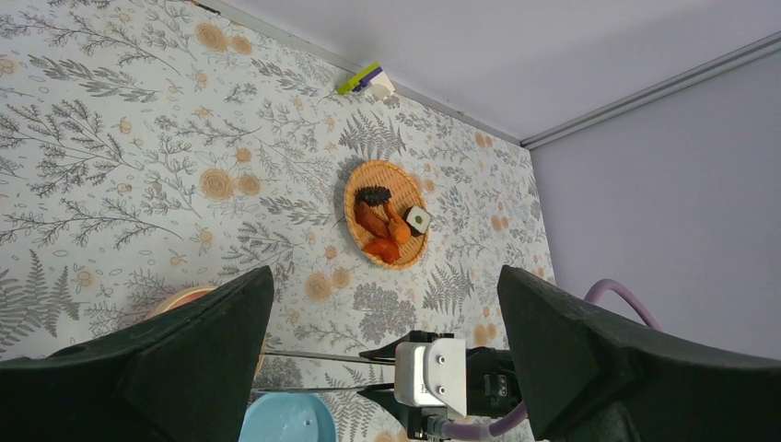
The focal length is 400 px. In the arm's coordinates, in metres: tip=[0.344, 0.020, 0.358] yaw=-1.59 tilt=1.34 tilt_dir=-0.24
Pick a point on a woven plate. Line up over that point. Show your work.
Woven plate: pixel (353, 198)
Going straight down, the gripper lands at: (152, 341)
Offset right in the image ≈ 0.220 m
Offset up in the image ≈ 0.220 m
Image right, in the arm's axes = (cos(yaw), sin(yaw)) = (cos(-1.59), sin(-1.59)) = (-0.019, -1.000)
Image up, in the arm's axes = (-sin(yaw), cos(yaw)) = (1.000, -0.019)
Move = offset right * image right + offset up * image up = 0.220 * (-0.019, -1.000) + 0.220 * (1.000, -0.019) = (0.216, -0.224) m
Target = tip + move = (0.344, 0.020) + (0.216, -0.224) = (0.560, -0.204) m
Length of the move = sqrt(0.216^2 + (-0.224)^2) = 0.311 m
Lined up already (within 0.02 m)? 0.311 >= 0.02, so no
